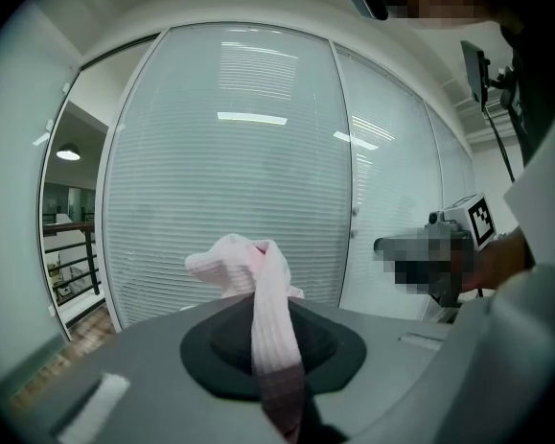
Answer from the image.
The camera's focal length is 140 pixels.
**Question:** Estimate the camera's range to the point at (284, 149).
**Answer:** 56.7 centimetres.

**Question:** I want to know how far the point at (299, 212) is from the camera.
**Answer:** 59.4 centimetres.

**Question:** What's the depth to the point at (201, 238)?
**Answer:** 50.7 centimetres.

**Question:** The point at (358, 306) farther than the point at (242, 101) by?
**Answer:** 17.7 centimetres.

